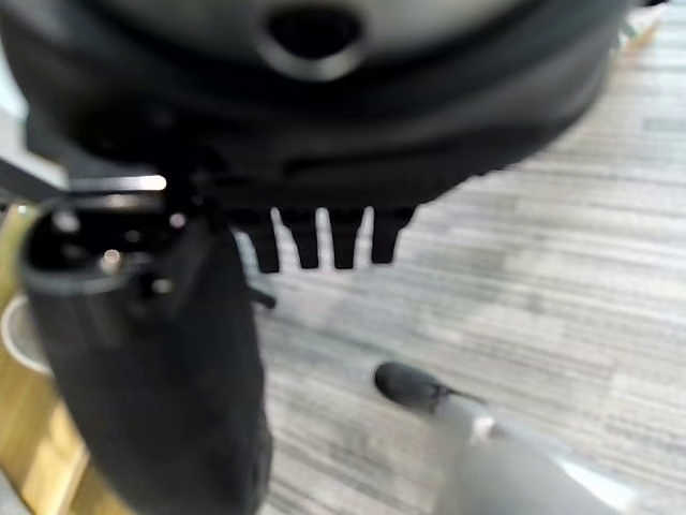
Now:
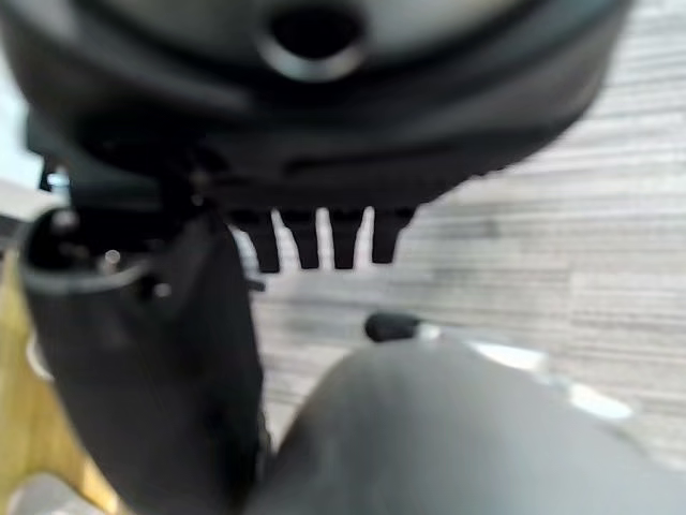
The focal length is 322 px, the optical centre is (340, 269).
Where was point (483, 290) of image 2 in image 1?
[514, 367]
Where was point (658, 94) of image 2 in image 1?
out of view
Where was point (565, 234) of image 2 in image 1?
[614, 328]
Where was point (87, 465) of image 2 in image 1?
[36, 462]
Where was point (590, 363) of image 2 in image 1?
[617, 477]
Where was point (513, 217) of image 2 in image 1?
[561, 296]
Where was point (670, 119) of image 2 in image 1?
out of view
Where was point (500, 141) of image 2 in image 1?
on the gripper
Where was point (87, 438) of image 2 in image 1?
on the gripper
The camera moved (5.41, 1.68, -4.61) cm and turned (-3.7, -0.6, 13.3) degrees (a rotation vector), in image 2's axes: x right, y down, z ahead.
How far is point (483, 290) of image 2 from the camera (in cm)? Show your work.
Match in image 1: (514, 367)
Lens distortion: small
Corrected for the turn = (514, 367) rotated by (3.7, 0.6, -13.3) degrees = (531, 303)
Disparity in x = 531 − 483 = 48 px
Pixels from centre = 531 − 340 = 191 px
Depth = (focal length × move right − pixels from centre × move ahead) ÷ disparity = (322 × 5.41 − 191 × (-4.61)) ÷ 48 = (1742.02 − (-880.51)) ÷ 48 = 2622.53 ÷ 48 = 54.6 cm
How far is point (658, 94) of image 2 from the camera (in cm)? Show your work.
Match in image 1: out of view, so can't triangulate
Depth by eye ≈ 48.1 cm
